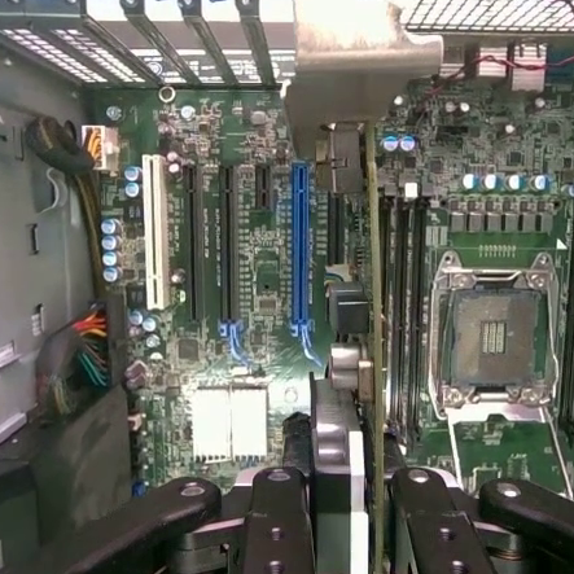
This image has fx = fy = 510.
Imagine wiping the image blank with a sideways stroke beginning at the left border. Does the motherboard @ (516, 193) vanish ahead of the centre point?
no
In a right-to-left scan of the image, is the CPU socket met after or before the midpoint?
before
